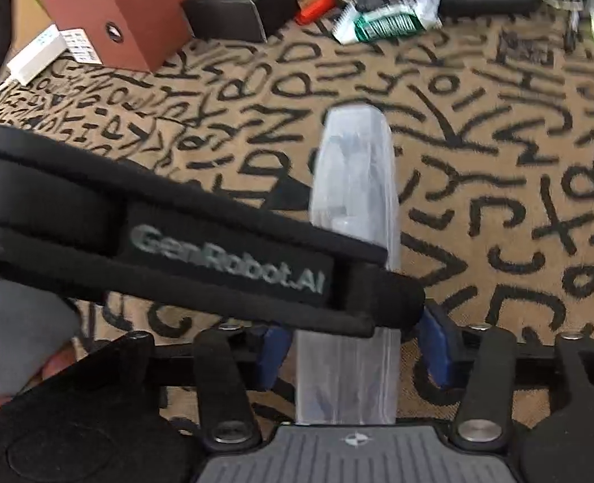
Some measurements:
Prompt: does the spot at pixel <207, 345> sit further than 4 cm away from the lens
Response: yes

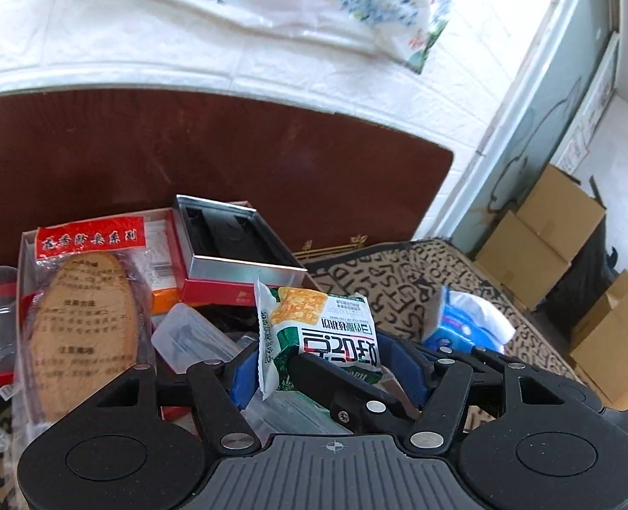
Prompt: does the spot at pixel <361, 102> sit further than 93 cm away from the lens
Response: no

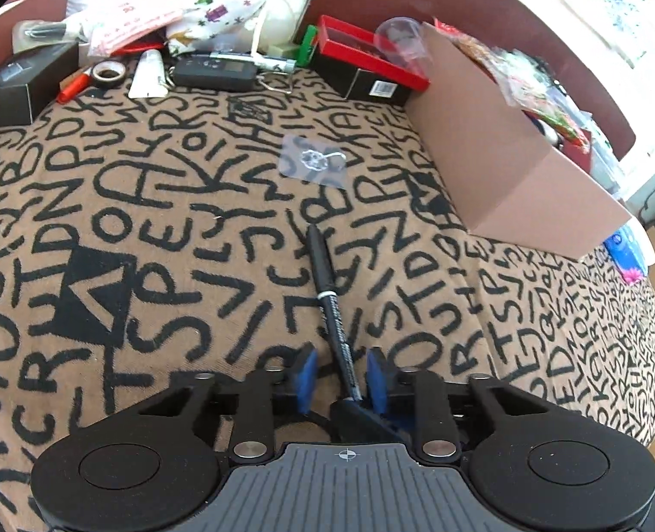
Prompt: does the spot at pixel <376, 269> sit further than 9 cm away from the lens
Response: yes

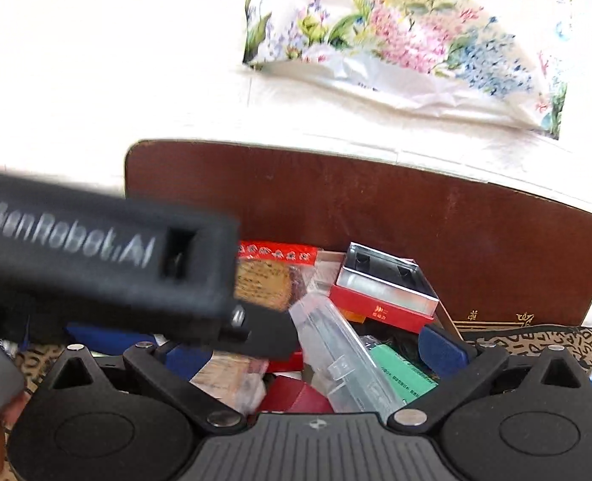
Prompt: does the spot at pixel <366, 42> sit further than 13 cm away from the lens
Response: yes

